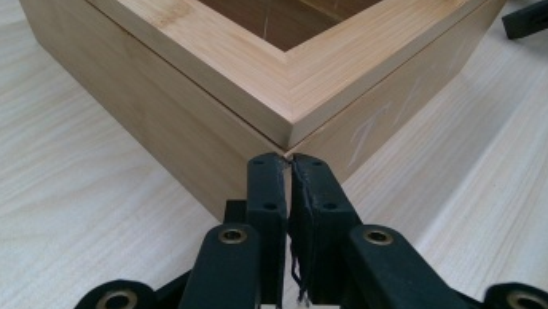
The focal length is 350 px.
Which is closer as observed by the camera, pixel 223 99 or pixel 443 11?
pixel 223 99

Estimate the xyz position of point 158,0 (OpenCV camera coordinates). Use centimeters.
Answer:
(-4.3, -5.7, 12.6)

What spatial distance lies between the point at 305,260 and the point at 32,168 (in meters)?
0.166

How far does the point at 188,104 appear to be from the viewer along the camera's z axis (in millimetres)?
125

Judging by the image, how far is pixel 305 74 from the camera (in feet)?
0.328

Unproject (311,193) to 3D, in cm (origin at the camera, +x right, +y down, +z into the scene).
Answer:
(0.9, 0.9, 8.2)

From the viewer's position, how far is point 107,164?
0.183 metres

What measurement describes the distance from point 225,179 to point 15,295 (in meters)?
0.100

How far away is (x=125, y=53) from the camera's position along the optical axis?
0.493ft

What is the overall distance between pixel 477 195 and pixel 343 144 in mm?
107

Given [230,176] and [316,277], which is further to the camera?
[230,176]

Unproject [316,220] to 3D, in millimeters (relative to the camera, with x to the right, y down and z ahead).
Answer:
(9, 15, 76)

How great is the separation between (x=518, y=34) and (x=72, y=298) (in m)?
0.387

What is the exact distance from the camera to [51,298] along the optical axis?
0.445ft

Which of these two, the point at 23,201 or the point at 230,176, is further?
the point at 23,201

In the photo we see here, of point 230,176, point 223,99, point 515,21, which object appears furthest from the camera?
point 515,21

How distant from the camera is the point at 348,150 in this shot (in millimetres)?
164

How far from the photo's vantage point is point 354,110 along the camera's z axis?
0.124m

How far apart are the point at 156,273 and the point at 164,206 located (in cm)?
3.5

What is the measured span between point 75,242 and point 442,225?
0.182 m

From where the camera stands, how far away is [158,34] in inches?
4.33

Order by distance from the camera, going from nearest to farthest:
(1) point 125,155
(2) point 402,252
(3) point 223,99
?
(2) point 402,252 < (3) point 223,99 < (1) point 125,155

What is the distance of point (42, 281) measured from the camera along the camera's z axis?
0.140m
